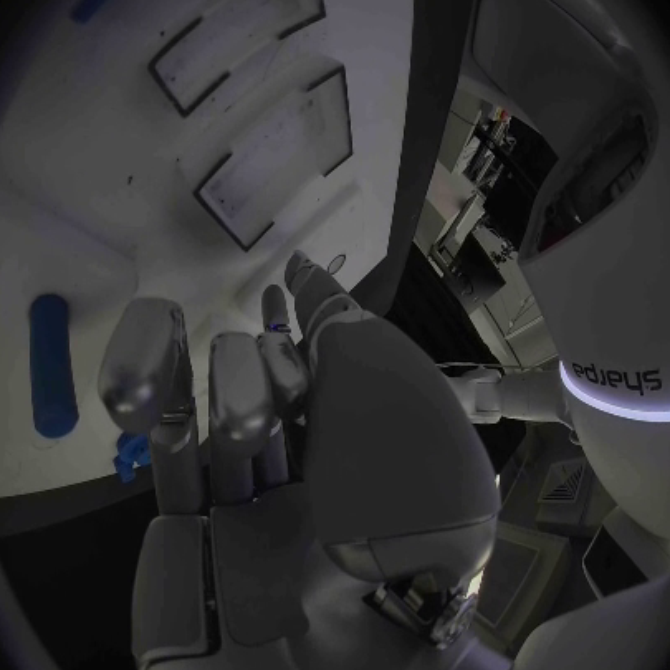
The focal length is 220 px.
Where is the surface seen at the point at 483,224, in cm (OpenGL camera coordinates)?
(189.9, 114.5, -237.9)

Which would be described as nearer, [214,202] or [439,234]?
[214,202]

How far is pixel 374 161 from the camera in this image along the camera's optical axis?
0.145m

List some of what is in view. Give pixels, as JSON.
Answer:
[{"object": "board", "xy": [65, 187]}, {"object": "blue cylinder", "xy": [48, 363]}]

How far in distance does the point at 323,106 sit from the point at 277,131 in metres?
0.021

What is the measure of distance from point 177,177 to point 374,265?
264 mm

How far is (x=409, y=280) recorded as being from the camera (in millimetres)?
1307

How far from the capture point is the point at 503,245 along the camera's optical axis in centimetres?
248.5

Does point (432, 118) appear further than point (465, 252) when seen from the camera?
No

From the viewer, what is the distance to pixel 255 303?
0.157 meters

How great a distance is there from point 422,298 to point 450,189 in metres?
0.607

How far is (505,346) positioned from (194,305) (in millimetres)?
4432

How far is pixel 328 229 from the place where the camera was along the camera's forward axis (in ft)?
0.508

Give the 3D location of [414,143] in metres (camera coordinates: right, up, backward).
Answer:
(0.069, 0.132, -0.160)

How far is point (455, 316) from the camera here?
1.239m

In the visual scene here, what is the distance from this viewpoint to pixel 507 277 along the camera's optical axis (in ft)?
9.363

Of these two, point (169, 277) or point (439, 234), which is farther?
point (439, 234)

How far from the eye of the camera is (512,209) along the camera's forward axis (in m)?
0.787
